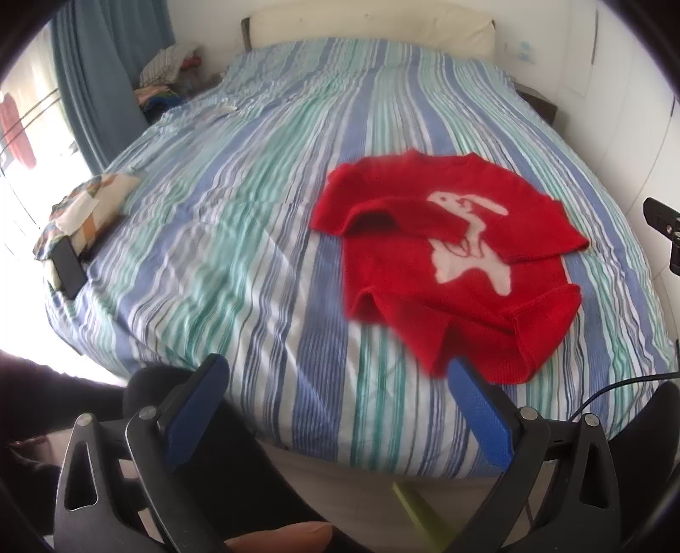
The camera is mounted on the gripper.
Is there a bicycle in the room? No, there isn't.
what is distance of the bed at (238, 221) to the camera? 39.0 cm.
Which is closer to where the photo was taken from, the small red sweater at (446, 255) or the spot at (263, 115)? The small red sweater at (446, 255).
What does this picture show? A red sweater with a white animal design lies on a bed with a striped cover, seen past the dark gripper's blue-padded jaws.
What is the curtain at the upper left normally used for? It is used to block light and give privacy at a window.
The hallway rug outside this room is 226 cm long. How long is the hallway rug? The hallway rug is 226 cm long.
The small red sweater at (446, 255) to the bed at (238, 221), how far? 31.1 cm.
